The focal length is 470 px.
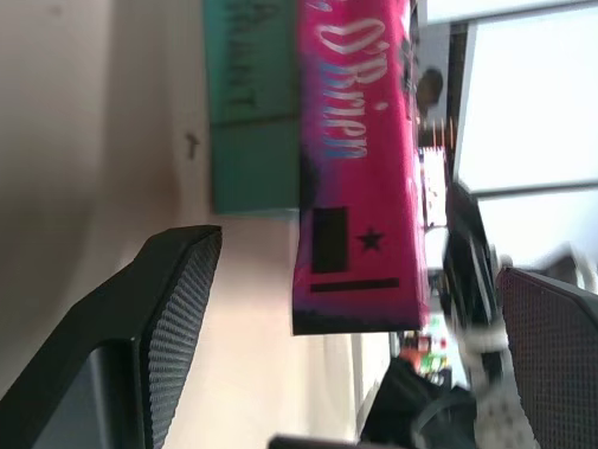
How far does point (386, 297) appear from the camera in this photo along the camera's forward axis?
95 millimetres

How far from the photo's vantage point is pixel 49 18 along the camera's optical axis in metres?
0.09

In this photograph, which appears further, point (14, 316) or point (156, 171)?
point (156, 171)

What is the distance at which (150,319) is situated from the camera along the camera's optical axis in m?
0.07

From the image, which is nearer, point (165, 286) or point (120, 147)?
point (165, 286)

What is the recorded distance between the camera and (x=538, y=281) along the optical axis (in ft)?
0.28

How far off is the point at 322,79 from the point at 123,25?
4.7 centimetres

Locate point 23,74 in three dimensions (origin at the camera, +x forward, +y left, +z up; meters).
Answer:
(0.084, 0.048, 0.026)

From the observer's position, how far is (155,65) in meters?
0.12

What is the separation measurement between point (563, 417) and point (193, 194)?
97mm

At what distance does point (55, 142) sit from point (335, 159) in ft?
0.19

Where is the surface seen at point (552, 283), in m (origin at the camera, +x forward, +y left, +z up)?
(0.082, -0.047, -0.011)

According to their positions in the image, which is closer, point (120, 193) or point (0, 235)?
point (0, 235)

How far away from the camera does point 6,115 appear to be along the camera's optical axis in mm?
81

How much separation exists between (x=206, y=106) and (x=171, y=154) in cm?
2.2

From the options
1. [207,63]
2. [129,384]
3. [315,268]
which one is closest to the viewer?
[129,384]

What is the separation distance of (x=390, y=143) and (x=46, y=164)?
0.07 meters

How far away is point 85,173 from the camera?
96 mm

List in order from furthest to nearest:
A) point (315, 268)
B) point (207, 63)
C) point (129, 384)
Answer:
point (207, 63), point (315, 268), point (129, 384)

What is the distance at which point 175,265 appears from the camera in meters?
0.08

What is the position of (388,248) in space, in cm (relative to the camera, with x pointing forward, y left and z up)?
(9.8, -1.9, -0.5)

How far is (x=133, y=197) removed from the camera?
107 millimetres

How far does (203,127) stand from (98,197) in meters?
0.04
